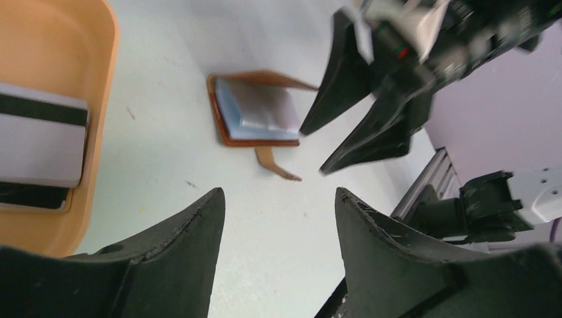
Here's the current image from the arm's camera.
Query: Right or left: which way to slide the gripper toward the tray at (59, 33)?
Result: left
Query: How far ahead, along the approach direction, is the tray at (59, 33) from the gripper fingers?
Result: 11.0 cm
